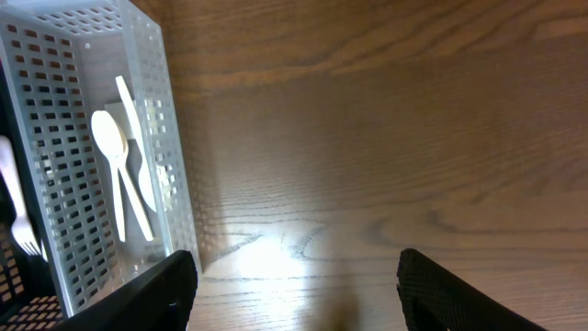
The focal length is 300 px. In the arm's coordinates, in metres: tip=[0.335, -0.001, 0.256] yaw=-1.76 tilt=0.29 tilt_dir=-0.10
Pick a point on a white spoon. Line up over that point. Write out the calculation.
White spoon: at (108, 137)
Where the gripper would land: (298, 162)
Gap right in the picture ≈ -0.220 m
Gap up in the picture ≈ 0.029 m
Picture right, in the arm's axes = (cos(yaw), sin(yaw)) = (cos(-1.76), sin(-1.76)) = (-0.188, -0.982)
Picture up, in the arm's axes = (-sin(yaw), cos(yaw)) = (0.982, -0.188)
Move = gap right · picture right + gap up · picture up = -0.220 · (-0.188, -0.982) + 0.029 · (0.982, -0.188) = (0.070, 0.211) m
Target = tip + move = (0.335, -0.001) + (0.070, 0.211) = (0.405, 0.210) m
Length of the move = √(0.070² + 0.211²) = 0.222 m
Lined up before the move (within 0.02 m)? 0.222 ≥ 0.02, so no
